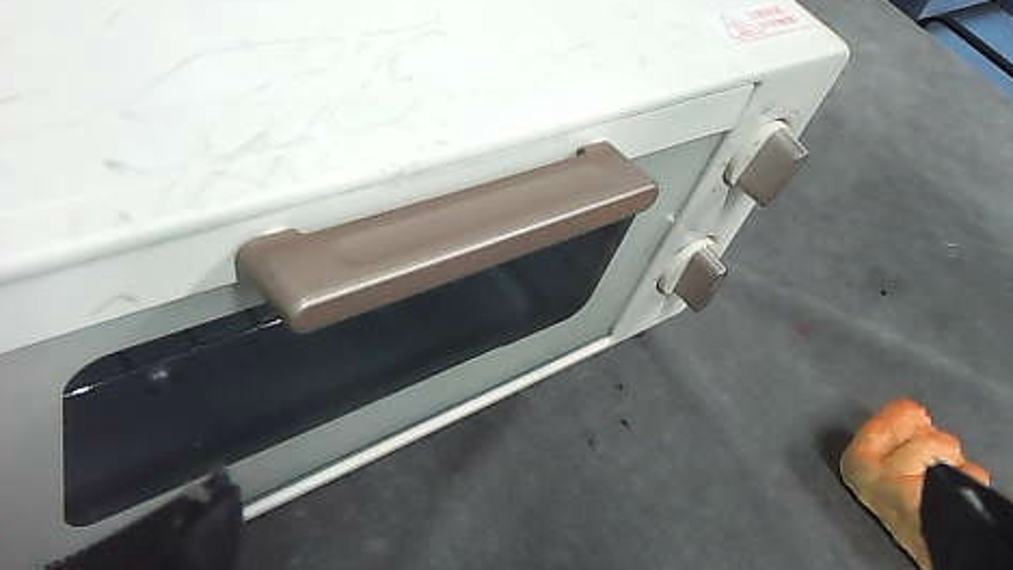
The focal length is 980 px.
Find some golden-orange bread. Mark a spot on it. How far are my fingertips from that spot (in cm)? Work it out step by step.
Where the fingertips would meet: at (592, 498), depth ≈ 12.3 cm
Golden-orange bread: at (903, 469), depth ≈ 49.7 cm
Ahead = object depth − fingertip depth = 49.7 − 12.3 = 37.4 cm
Right of the fingertips ≈ 16.0 cm
Down from the fingertips ≈ 7.5 cm
Total distance = √(ahead² + right² + down²) = √(37.4² + 16.0² + 7.5²) = 41.4 cm
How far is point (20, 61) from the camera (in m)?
0.25
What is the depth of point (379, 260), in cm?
25.7
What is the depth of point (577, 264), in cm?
40.3
